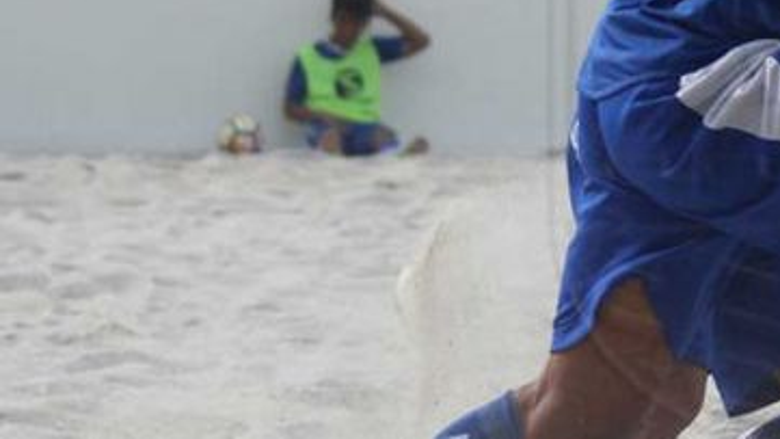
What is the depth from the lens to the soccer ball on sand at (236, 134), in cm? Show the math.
Opposite edges: (216, 140), (261, 140)
True size across the line of sight ~ 19.5 cm
Size in the image = 261 - 216 = 45 px
Focal length ~ 4720 px
Depth = focal length * true size / size in the image = 4720 * 19.5 / 45 = 2045.3 cm
